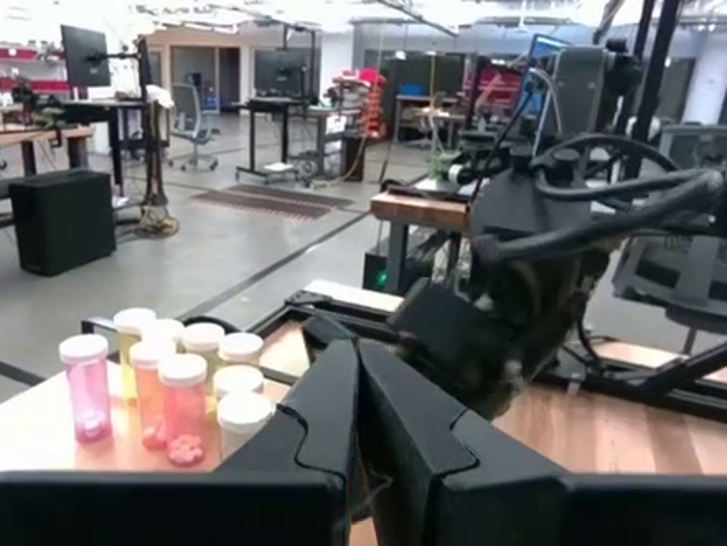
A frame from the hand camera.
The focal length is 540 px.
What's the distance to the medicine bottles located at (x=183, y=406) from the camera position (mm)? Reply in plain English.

294 millimetres, roughly.

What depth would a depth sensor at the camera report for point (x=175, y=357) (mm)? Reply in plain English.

Around 302 millimetres.

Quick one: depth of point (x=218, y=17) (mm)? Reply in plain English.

It's 5177 millimetres away.

